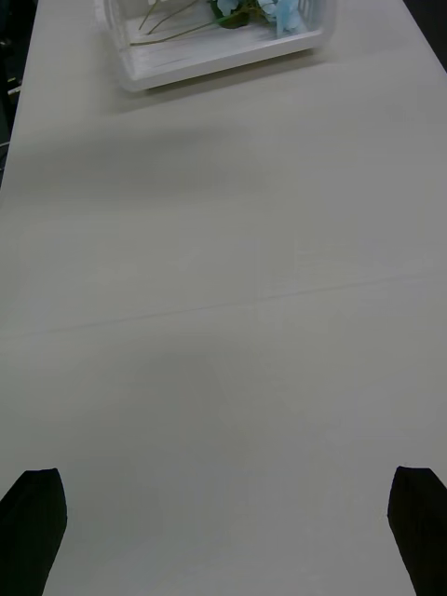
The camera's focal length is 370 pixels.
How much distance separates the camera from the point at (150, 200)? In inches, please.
20.9
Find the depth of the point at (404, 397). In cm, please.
37.5
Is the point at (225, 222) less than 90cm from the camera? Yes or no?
yes
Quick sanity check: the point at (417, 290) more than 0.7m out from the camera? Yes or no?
no
